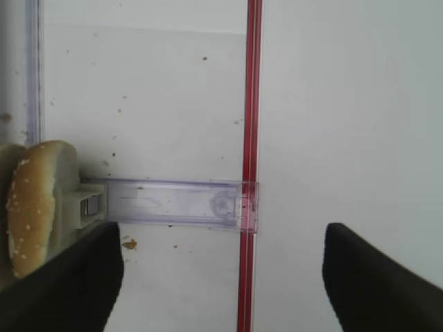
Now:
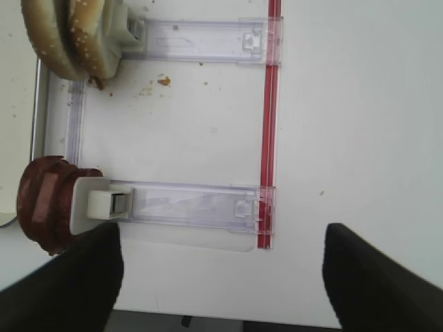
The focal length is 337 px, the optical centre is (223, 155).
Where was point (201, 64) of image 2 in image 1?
[170, 226]
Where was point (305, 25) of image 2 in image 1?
[283, 189]
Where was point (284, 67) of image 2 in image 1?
[261, 232]
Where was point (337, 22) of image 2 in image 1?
[318, 187]
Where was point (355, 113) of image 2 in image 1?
hidden
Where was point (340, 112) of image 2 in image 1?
[319, 283]
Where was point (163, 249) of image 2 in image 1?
out of view
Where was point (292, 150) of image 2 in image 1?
[267, 320]
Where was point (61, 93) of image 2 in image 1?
hidden
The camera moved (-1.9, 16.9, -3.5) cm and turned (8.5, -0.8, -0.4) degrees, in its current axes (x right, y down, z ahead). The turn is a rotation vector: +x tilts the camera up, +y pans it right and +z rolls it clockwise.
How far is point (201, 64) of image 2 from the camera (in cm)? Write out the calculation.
In image 1: (170, 226)
Lens distortion: small
Without the rotation = (170, 226) rotated by (-8.5, 0.8, 0.4) degrees = (172, 280)
Shift in y = 280 - 64 = 216 px
Pixels from centre = 280 - 155 = 125 px
Depth = (focal length * move down - pixels from centre * move ahead) / shift = (337 * 16.9 - 125 * (-3.5)) / 216 = (5695.3 - (-437.5)) / 216 = 6132.8 / 216 = 28.4 cm
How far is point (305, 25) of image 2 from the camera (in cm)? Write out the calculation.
In image 1: (283, 189)
Lens distortion: small
Without the rotation = (283, 189) rotated by (-8.5, 0.8, 0.4) degrees = (289, 241)
Shift in y = 241 - 25 = 216 px
Pixels from centre = 241 - 155 = 86 px
Depth = (focal length * move down - pixels from centre * move ahead) / shift = (337 * 16.9 - 86 * (-3.5)) / 216 = (5695.3 - (-301)) / 216 = 5996.3 / 216 = 27.8 cm
